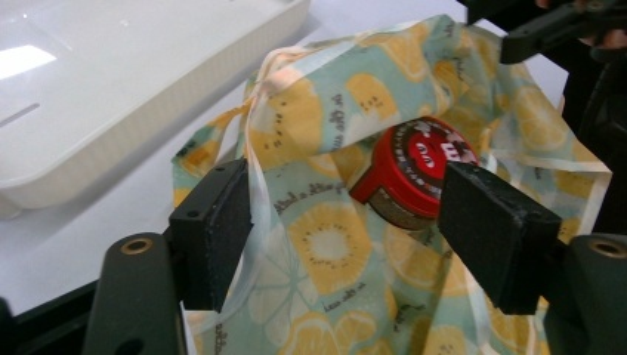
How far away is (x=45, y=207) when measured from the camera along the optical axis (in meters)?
0.185

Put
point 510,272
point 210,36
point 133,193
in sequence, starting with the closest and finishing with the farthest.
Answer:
point 510,272 < point 133,193 < point 210,36

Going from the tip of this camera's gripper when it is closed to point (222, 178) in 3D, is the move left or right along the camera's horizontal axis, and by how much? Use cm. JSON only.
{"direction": "left", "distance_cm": 3.6}

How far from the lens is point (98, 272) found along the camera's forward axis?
0.181 m

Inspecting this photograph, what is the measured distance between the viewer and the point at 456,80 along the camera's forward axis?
0.752ft

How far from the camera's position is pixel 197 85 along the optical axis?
238mm

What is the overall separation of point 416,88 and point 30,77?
266 mm

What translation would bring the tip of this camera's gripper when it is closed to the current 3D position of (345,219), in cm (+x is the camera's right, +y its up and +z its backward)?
(0.9, -2.3, -8.1)

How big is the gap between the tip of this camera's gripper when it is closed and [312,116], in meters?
0.075

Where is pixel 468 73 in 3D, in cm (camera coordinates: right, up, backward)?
(11.0, 7.5, -22.8)

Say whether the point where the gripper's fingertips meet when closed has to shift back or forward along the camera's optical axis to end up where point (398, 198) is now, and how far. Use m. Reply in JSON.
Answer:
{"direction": "forward", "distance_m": 0.074}

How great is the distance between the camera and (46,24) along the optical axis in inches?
9.85

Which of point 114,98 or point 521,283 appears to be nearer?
point 521,283

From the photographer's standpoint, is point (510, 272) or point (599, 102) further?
point (599, 102)

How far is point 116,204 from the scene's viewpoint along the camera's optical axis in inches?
7.90

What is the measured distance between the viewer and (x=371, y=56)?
19.4 cm

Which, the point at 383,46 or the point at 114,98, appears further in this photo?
the point at 114,98

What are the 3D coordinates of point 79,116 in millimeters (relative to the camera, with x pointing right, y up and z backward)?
(-163, 43, -221)

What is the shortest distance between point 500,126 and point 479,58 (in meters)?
0.057

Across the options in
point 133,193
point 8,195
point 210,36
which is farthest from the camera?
point 210,36

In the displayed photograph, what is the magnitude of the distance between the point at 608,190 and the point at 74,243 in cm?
52.8

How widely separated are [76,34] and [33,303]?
0.670ft

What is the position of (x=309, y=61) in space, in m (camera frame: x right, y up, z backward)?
(-0.002, 0.068, -0.188)

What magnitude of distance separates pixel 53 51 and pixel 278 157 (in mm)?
206

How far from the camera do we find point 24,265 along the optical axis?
173mm

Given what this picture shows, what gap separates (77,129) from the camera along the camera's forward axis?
21.6 centimetres

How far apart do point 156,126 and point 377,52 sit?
158 millimetres
